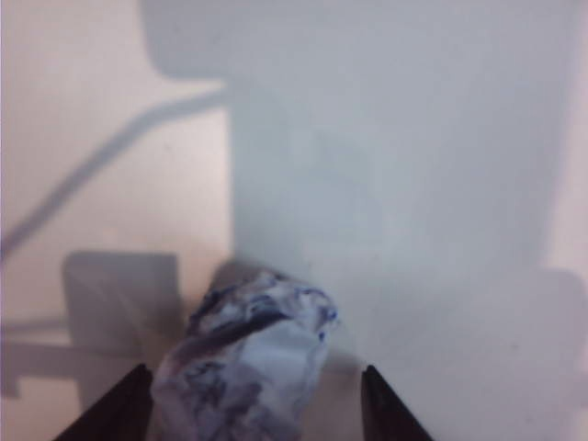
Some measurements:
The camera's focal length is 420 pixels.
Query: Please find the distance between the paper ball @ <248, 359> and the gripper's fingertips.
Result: 14 millimeters.
